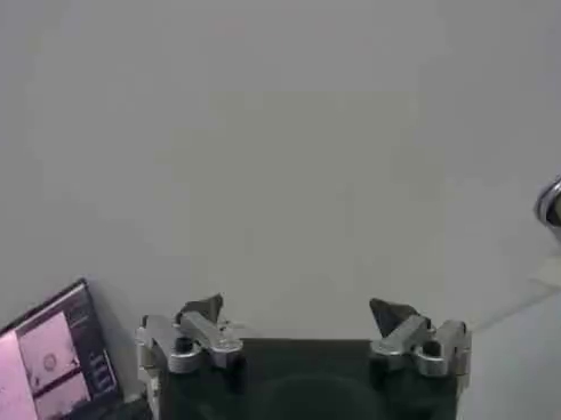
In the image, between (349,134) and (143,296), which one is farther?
(143,296)

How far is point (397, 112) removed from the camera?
0.624m

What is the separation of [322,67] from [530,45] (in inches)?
12.52

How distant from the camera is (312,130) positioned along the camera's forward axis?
0.652 m

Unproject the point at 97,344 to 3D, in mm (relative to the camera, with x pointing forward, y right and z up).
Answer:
(727, -356, -261)

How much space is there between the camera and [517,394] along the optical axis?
486mm

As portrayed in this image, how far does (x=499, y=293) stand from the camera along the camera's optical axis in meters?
0.641

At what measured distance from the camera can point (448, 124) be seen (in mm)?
614

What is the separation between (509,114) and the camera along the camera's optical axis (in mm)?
596

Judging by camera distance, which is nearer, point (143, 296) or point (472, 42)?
point (472, 42)

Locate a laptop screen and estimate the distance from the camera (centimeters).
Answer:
[35,366], 75.5 centimeters

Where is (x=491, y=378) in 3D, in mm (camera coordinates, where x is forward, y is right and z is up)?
(535, 302, -241)

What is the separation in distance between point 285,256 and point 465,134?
370 millimetres

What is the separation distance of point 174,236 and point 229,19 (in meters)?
0.405

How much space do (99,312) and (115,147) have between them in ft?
1.128

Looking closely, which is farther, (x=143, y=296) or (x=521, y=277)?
(x=143, y=296)

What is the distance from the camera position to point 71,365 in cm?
73.4

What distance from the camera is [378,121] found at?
631 millimetres
